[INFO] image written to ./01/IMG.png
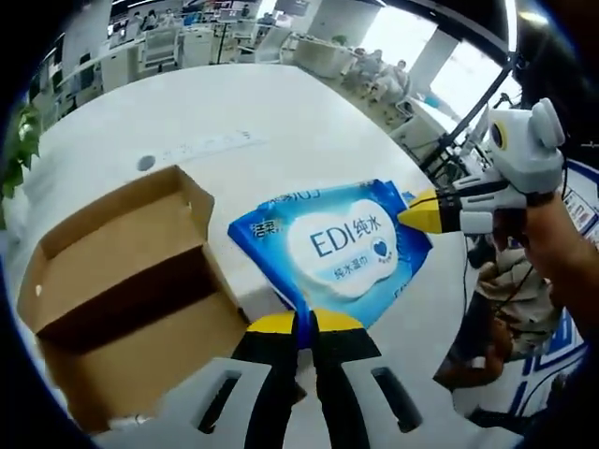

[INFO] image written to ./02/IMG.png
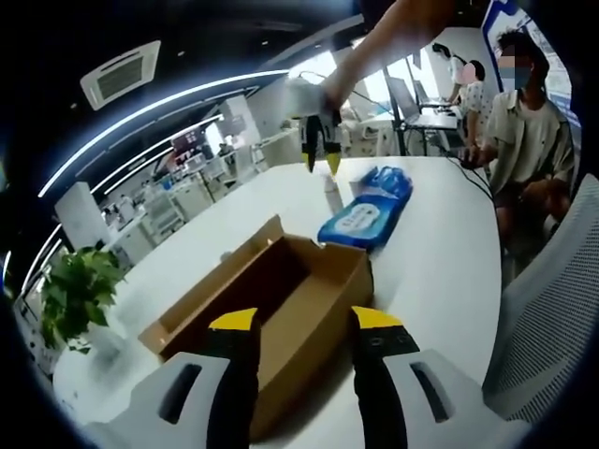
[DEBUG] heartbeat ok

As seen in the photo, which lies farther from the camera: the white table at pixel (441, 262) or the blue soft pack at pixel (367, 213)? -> the blue soft pack
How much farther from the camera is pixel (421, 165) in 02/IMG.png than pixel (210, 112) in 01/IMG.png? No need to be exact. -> 0.21 metres
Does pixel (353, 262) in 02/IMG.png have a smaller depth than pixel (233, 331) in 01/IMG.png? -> no
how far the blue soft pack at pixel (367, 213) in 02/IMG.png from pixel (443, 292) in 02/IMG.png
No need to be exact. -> 0.23 metres
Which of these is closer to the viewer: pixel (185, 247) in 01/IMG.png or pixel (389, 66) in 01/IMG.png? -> pixel (185, 247) in 01/IMG.png
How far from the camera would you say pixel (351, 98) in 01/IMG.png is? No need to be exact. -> 3.07 metres
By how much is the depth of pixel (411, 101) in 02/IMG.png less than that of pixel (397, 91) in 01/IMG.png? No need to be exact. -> 1.72 metres
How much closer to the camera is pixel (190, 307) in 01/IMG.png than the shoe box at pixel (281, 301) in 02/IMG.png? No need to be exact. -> 0.13 metres
